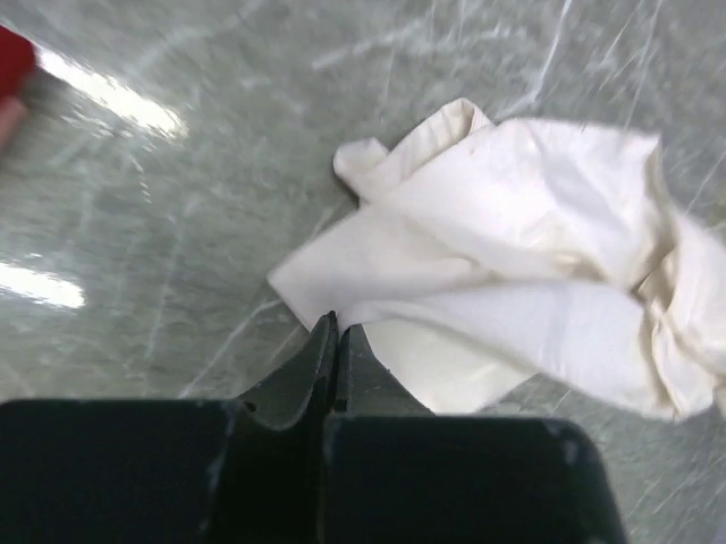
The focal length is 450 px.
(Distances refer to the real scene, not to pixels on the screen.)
**Quick check: how far is the spot at (45,351) from the spot at (332,60)? Roughly is fine.**
About 230mm

**The spot at (331,273) to the cloth @ (511,261), how far? Roughly is fine.**
About 135mm

**When you look at this photo, can you tell me which of the two, the spot at (203,315) or the spot at (518,59), is positioned farther away from the camera that took it?**
The spot at (518,59)

